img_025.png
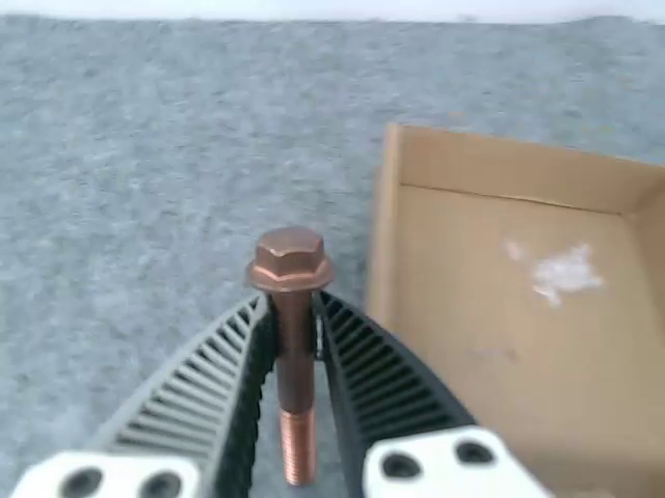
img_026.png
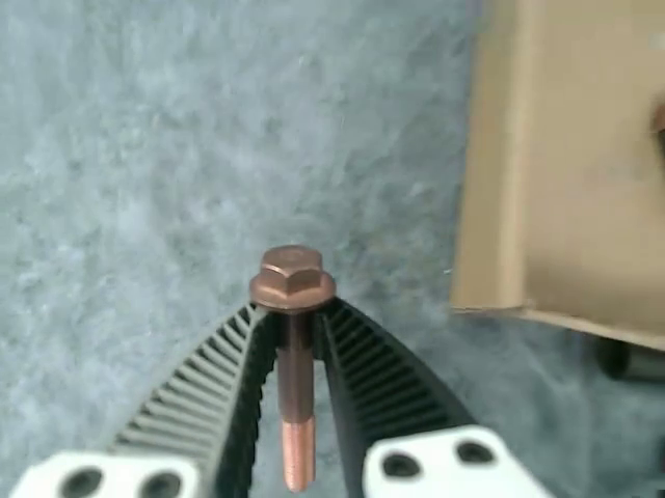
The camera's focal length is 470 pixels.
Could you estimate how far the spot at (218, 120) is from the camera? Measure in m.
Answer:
Around 0.155 meters.
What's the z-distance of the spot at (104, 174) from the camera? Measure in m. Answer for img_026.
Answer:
Around 0.156 meters.
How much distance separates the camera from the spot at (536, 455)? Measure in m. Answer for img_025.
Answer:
0.185 meters or so.
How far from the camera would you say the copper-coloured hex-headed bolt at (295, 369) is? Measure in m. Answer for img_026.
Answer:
It's roughly 0.121 meters from the lens.
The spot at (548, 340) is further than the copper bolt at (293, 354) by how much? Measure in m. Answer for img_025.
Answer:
0.099 meters.
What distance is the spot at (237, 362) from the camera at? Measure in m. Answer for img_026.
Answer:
Its depth is about 0.098 meters.
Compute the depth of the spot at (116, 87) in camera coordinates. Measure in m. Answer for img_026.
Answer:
Depth: 0.156 meters.
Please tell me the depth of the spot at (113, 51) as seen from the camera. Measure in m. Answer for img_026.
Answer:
I'd say 0.156 meters.
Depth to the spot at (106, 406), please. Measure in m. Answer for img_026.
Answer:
About 0.154 meters.
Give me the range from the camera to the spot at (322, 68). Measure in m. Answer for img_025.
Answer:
Roughly 0.303 meters from the viewpoint.
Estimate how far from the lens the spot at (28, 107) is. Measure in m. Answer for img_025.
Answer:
0.260 meters or so.
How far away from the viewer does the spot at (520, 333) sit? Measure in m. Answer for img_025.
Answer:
I'd say 0.213 meters.
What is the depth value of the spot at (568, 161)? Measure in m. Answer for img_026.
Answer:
About 0.159 meters from the camera.
